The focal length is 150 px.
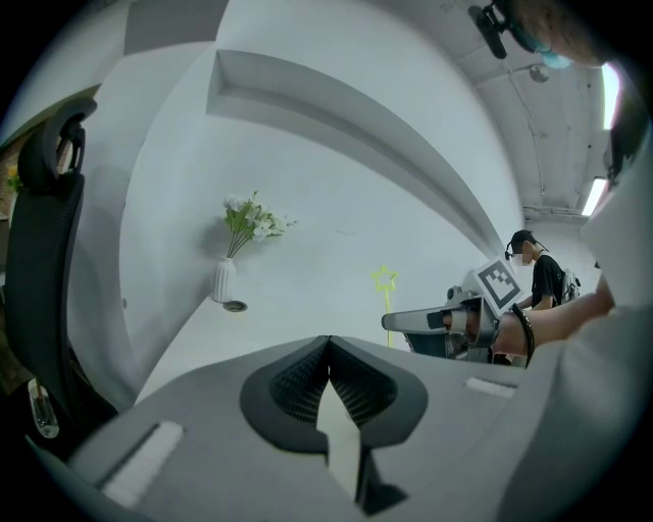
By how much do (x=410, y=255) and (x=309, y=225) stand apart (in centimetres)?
51.1

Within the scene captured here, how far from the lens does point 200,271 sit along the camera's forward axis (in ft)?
1.31

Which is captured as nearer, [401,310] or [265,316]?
[265,316]

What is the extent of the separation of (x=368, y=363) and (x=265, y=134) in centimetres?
60.1

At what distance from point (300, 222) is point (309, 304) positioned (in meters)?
0.29

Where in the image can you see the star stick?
(386, 279)

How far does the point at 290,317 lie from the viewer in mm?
422

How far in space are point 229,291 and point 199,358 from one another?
8.63 inches

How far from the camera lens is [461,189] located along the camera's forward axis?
622 millimetres

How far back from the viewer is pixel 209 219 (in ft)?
1.27

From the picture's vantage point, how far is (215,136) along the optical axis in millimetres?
339

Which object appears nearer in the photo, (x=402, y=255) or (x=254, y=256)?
(x=254, y=256)

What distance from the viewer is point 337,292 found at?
0.58m

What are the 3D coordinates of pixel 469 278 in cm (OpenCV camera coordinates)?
(123.4, 16.1, 103.9)

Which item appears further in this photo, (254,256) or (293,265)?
(293,265)

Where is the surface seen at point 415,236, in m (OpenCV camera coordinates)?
(0.435, -0.118, 0.685)

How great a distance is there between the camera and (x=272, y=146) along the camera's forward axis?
0.41 meters

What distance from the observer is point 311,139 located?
0.45 meters
